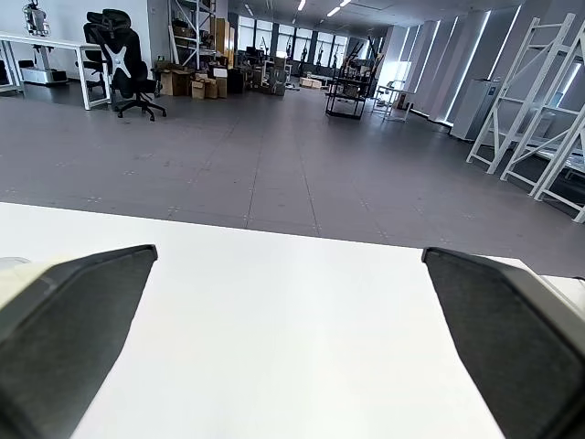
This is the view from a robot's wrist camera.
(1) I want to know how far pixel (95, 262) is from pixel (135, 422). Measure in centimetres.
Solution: Straight line: 18.1 centimetres.
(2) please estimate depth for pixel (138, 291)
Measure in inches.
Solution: 3.8 inches.
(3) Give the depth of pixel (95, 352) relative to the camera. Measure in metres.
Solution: That's 0.075 metres.
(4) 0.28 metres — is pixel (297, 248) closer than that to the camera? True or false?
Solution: false
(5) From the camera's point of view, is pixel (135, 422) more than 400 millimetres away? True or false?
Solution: false
